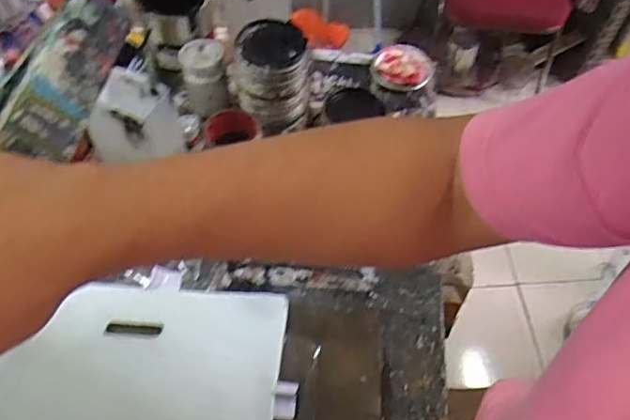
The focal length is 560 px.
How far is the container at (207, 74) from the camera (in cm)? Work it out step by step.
Opposite edges: (198, 38), (210, 117)
Physical size ≈ 12.2 cm
Apparent size = √((210 − 198)² + (117 − 38)²) = 80 px
Depth = focal length × physical size ÷ apparent size = 560 × 12.2 ÷ 80 = 85.4 cm
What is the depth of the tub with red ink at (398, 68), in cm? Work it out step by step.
Opposite edges: (370, 68), (434, 68)
Physical size ≈ 11.3 cm
Apparent size = 434 − 370 = 64 px
Depth = focal length × physical size ÷ apparent size = 560 × 11.3 ÷ 64 = 98.9 cm
